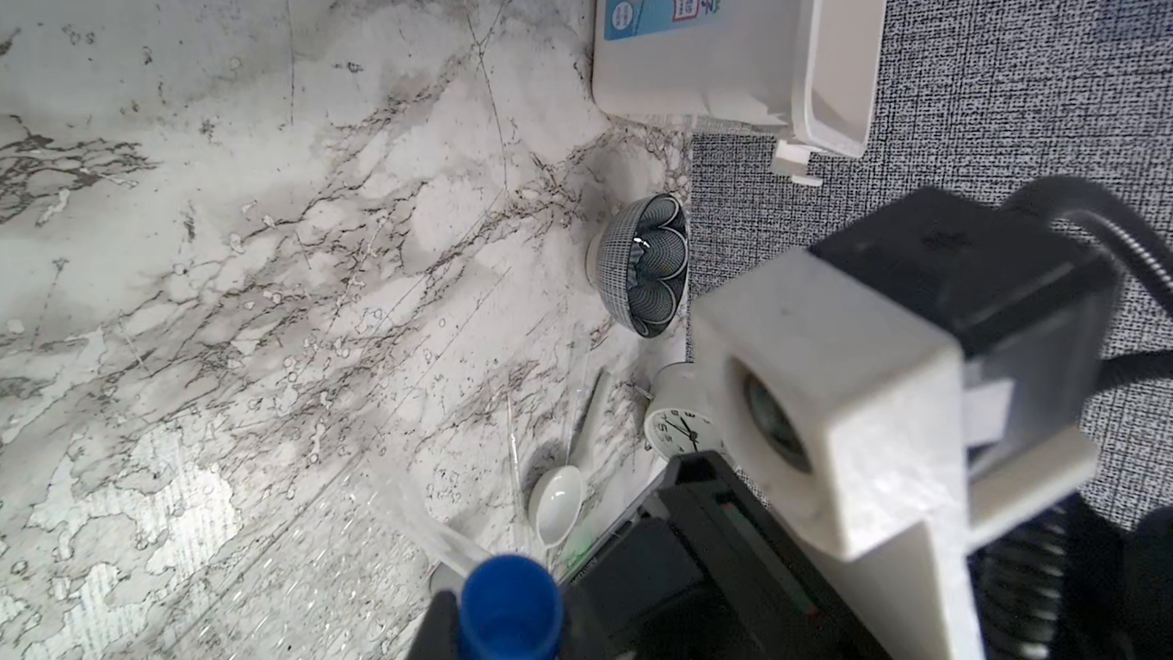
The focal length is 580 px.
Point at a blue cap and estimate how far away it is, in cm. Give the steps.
Position in the image: (509, 597)
Edges: (460, 620), (561, 630)
Size in pixels = √((561 - 460)² + (630 - 620)²) = 101 px
True size ≈ 1.5 cm
Distance from the camera = focal length × true size / size in pixels = 580 × 1.5 / 101 = 8.6 cm
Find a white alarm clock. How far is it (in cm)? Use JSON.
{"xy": [681, 428], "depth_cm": 59.3}
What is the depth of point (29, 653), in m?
0.23
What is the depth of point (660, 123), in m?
0.52
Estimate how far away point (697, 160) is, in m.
0.71
